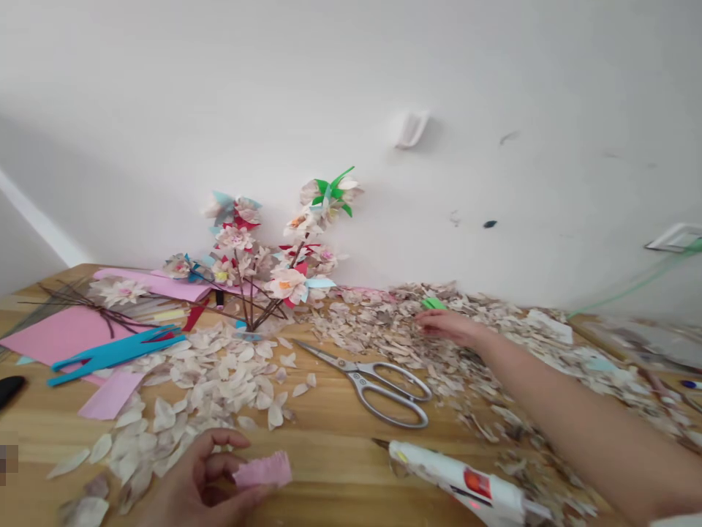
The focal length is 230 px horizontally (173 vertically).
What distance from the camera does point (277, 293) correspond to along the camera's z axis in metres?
0.35

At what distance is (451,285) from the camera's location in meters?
0.63

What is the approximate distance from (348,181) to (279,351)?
1.226 feet

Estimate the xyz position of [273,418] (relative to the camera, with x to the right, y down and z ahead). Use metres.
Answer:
(-0.094, 0.251, 0.270)

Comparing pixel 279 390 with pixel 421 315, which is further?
pixel 421 315

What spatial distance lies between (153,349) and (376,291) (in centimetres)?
47.3

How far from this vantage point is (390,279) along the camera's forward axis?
0.61m

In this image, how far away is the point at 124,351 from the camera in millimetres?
266

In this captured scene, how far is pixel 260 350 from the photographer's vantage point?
0.35m

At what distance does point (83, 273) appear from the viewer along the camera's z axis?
409 mm

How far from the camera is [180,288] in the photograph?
16.46 inches

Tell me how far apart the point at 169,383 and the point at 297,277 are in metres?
0.26

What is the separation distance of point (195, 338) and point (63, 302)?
0.937 feet

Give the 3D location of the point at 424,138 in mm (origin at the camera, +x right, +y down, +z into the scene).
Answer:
(112, -266, 407)

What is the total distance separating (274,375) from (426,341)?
0.29 metres

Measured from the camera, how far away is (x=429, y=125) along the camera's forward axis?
395mm

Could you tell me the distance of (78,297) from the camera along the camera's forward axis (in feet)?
1.11

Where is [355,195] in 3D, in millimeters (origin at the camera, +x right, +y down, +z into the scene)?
(4, -141, 371)

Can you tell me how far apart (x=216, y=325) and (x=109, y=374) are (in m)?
0.16

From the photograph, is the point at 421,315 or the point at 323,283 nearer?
the point at 323,283

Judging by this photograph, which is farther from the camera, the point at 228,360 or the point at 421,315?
the point at 421,315
